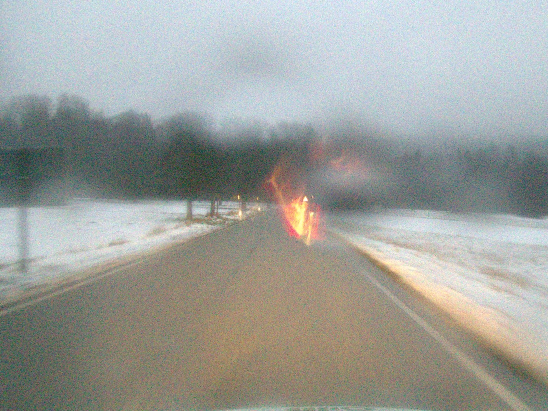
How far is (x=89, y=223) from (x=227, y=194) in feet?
59.0

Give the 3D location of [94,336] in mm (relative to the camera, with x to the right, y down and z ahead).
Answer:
(-2090, 1463, 6582)

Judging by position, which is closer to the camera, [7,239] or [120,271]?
[120,271]

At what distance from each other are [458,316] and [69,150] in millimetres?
11111

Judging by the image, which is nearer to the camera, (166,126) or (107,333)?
(107,333)

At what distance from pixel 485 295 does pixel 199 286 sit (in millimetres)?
5633

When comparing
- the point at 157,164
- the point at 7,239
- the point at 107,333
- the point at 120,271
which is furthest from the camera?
the point at 157,164

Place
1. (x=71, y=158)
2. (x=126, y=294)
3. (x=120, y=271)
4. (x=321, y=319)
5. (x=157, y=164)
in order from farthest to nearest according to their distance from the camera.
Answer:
(x=157, y=164), (x=71, y=158), (x=120, y=271), (x=126, y=294), (x=321, y=319)

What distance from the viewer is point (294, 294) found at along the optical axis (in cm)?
954

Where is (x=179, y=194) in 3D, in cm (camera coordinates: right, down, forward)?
(-721, -85, 4298)

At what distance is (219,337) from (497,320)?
364 centimetres

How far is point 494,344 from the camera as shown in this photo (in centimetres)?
616

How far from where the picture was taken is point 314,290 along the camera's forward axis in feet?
32.5

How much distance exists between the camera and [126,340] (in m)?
6.36

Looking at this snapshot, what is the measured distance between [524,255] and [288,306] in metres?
21.5

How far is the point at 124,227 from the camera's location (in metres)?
33.1

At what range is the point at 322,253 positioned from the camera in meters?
17.8

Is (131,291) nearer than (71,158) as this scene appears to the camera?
Yes

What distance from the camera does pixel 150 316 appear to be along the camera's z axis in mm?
7706

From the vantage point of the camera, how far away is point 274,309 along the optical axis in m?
8.34

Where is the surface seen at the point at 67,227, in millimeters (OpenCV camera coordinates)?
(-11320, 1145, 31056)

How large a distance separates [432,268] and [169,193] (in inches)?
1114

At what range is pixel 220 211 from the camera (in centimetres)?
5310
